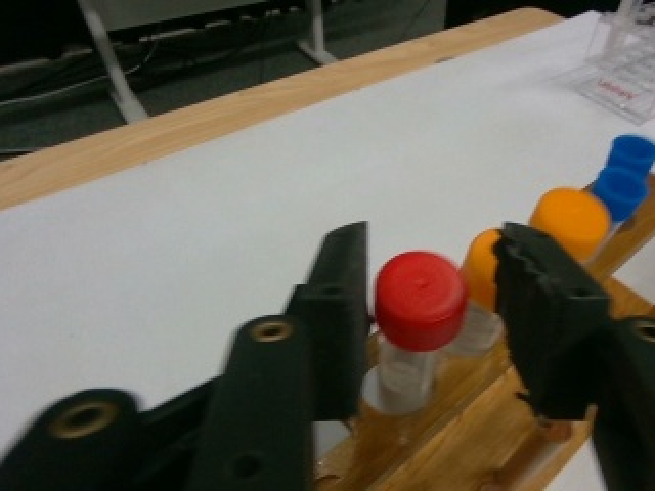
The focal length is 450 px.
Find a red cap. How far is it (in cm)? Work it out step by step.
Location: (420, 293)
Edges: (421, 252), (421, 350)
Size in pixels = 350 - 252 = 98 px
Real size: about 1.9 cm
Depth = focal length * real size / size in pixels = 450 * 1.9 / 98 = 8.7 cm
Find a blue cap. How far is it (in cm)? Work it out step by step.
Location: (621, 189)
Edges: (600, 172), (635, 207)
Size in pixels = sqrt((635 - 600)^2 + (207 - 172)^2) = 49 px
Real size: about 1.6 cm
Depth = focal length * real size / size in pixels = 450 * 1.6 / 49 = 14.7 cm
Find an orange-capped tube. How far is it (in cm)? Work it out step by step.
Location: (570, 215)
Edges: (543, 195), (601, 240)
Size in pixels = sqrt((601 - 543)^2 + (240 - 195)^2) = 73 px
Real size: about 2.0 cm
Depth = focal length * real size / size in pixels = 450 * 2.0 / 73 = 12.3 cm
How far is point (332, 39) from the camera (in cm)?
199.6
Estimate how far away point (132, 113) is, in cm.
144.3
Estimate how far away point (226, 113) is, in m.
0.423
